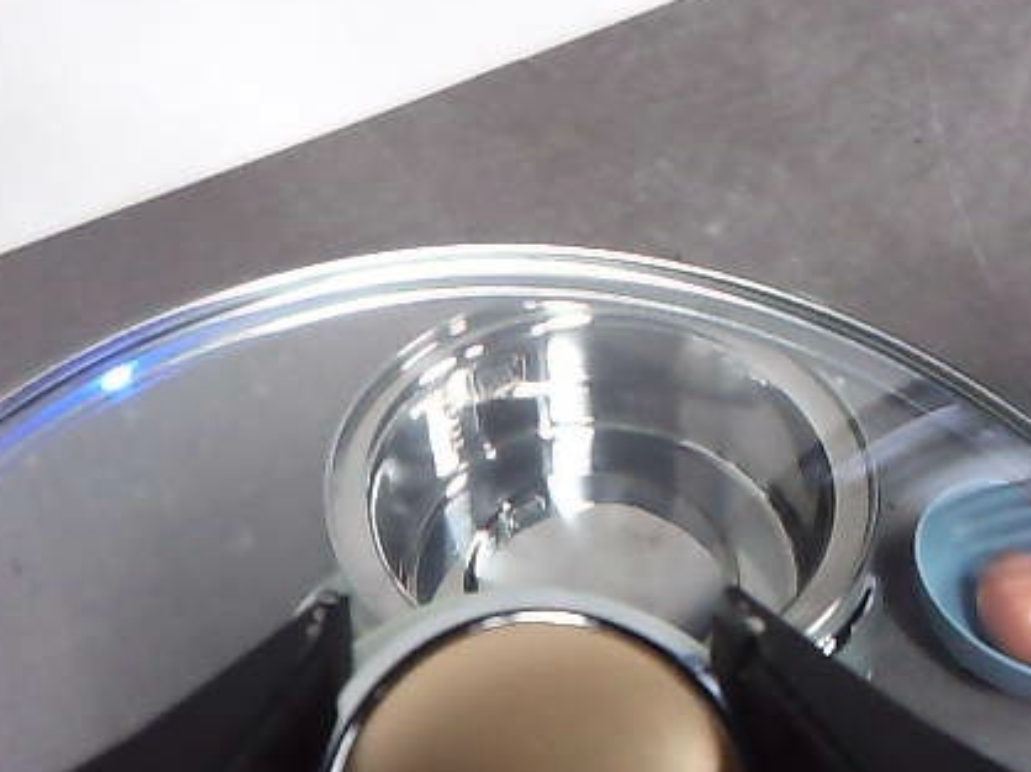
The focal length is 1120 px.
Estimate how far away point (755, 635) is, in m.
0.115
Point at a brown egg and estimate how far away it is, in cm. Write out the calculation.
Location: (1022, 603)
Edges: (1024, 553), (1024, 662)
Size in the image = 662 - 553 = 109 px
Physical size ≈ 5.2 cm
Distance = focal length · physical size / size in the image = 1120 · 5.2 / 109 = 53.4 cm
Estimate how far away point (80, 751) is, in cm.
56.9
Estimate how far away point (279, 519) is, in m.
0.569
